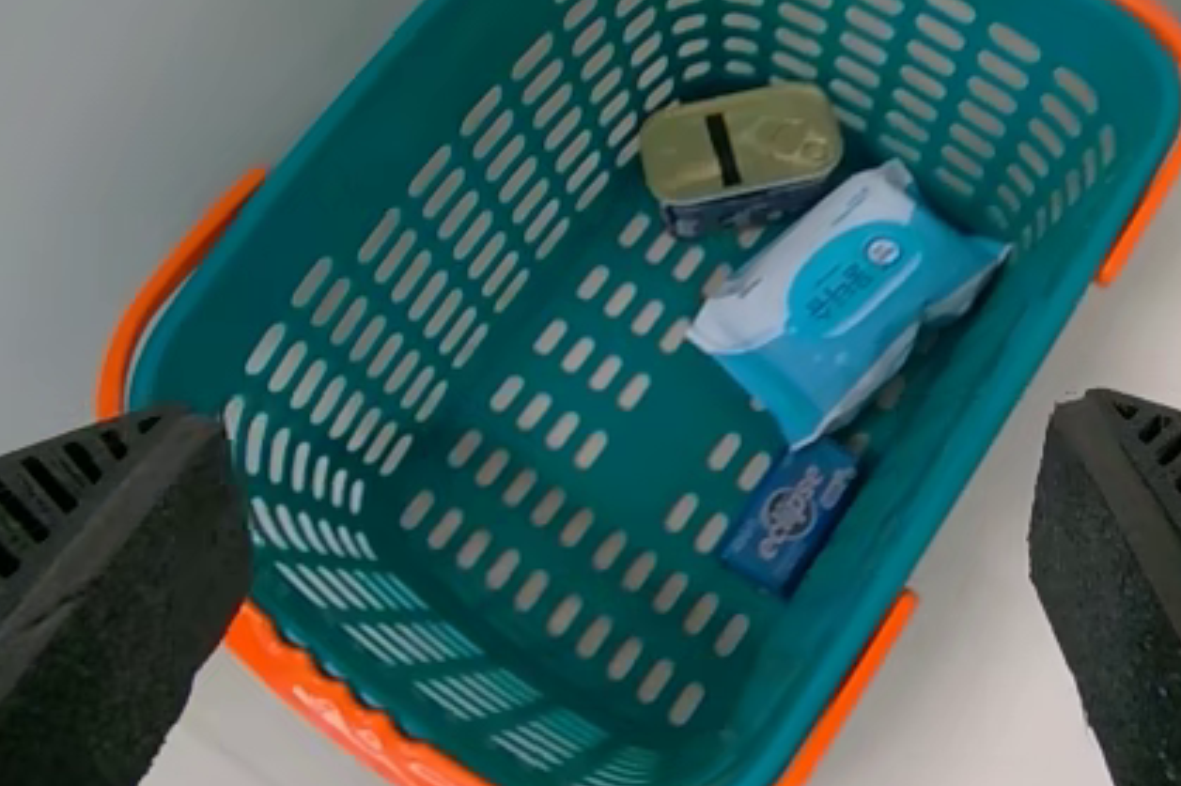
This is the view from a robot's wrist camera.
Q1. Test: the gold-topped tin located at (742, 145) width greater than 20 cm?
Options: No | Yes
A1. No

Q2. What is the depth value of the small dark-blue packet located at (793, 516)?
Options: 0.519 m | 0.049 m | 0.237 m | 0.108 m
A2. 0.519 m

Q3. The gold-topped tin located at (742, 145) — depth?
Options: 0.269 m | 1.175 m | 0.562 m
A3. 0.562 m

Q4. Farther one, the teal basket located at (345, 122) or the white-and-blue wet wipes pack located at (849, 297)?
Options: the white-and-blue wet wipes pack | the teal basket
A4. the white-and-blue wet wipes pack

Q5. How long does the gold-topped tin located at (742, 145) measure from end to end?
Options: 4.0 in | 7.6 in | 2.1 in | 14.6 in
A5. 4.0 in

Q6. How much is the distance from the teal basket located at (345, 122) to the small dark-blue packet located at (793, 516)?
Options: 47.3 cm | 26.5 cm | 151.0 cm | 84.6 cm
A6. 26.5 cm

